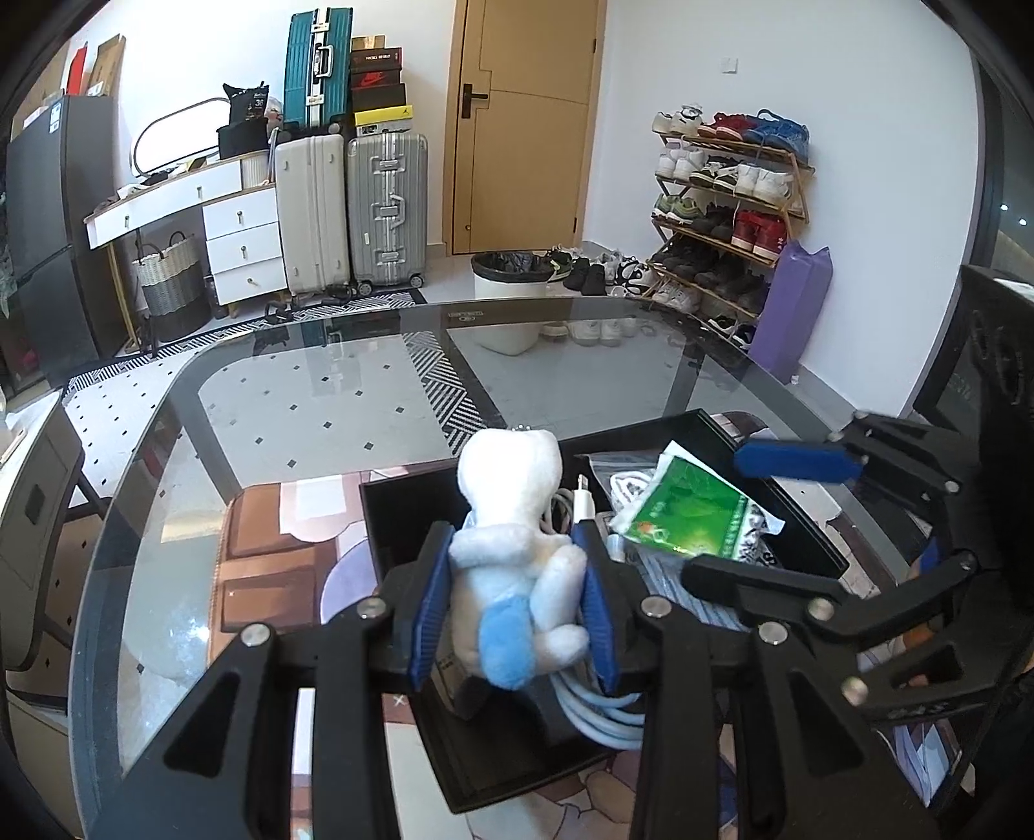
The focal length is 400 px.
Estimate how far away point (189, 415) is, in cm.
28.2
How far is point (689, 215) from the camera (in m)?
1.386
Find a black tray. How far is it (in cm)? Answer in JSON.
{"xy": [497, 756], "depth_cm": 12.0}
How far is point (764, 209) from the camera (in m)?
1.073
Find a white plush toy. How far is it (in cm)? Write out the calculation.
Pixel: (518, 579)
Edge pixels: (451, 561), (585, 556)
Size in the image = √((585 − 451)² + (561 − 556)²) = 134 px
Actual size ≈ 3.6 cm
Distance = focal length × actual size ÷ size in the image = 400 × 3.6 ÷ 134 = 10.7 cm
